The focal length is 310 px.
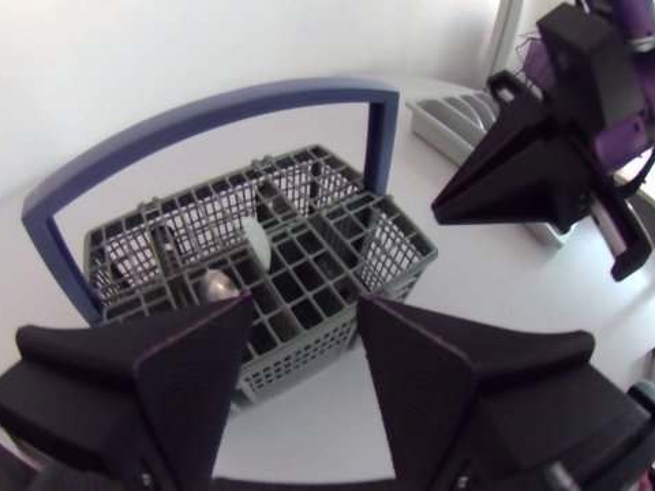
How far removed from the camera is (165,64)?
1.404 feet

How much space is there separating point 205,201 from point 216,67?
1.439 feet

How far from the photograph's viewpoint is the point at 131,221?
0.197 metres

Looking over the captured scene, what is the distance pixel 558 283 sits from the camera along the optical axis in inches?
13.46

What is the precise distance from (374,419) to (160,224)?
0.765ft

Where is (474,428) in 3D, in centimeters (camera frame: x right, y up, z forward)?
(2.5, -3.1, 4.1)

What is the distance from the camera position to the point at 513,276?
344mm

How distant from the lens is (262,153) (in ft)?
1.469

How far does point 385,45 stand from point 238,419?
0.882 metres

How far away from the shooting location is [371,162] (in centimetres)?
21.8

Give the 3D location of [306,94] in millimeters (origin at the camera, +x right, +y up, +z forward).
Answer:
(-9, 68, 129)

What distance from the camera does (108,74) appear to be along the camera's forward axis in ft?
1.202

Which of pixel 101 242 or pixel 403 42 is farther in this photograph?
pixel 403 42

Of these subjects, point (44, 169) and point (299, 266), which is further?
point (44, 169)

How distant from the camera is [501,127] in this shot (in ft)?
0.482

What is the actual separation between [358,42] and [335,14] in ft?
0.383

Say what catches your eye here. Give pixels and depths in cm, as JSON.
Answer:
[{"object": "pale-tipped utensil", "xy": [257, 242], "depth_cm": 17.2}]

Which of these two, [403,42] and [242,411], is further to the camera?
[403,42]
